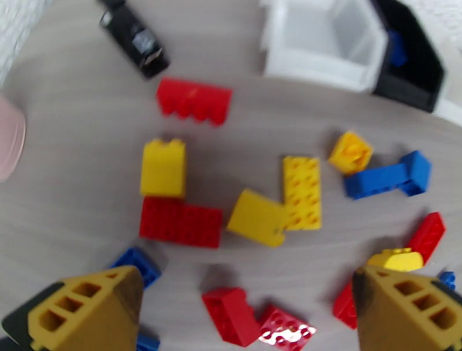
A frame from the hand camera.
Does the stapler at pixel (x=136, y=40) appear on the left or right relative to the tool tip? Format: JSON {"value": "left"}
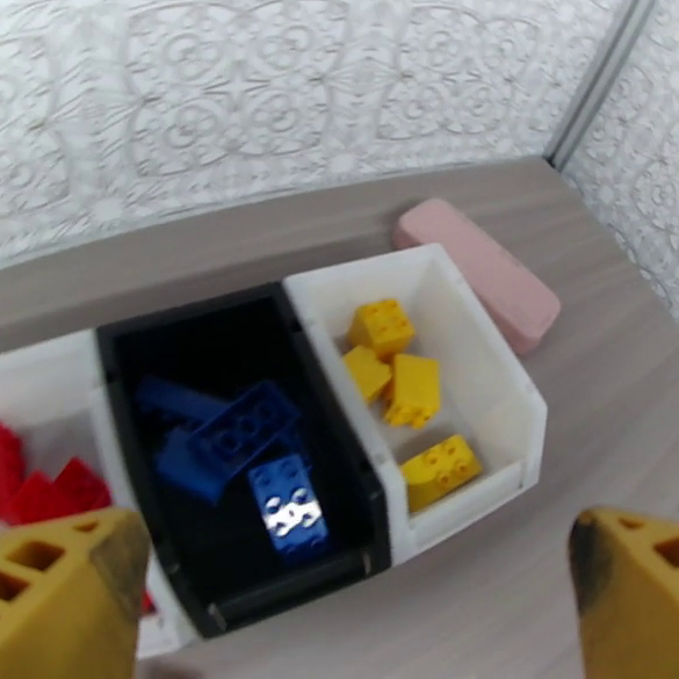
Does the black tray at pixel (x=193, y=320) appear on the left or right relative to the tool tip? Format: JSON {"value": "left"}
